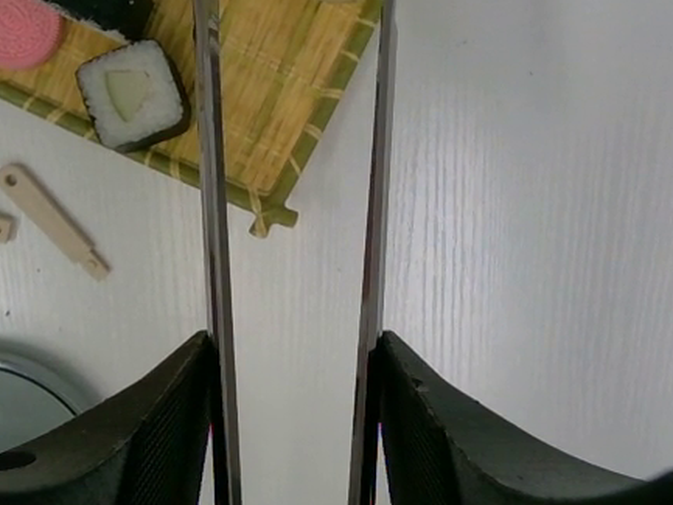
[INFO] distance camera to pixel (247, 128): 29 centimetres
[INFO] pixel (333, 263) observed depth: 31 centimetres
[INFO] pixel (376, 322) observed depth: 31 centimetres
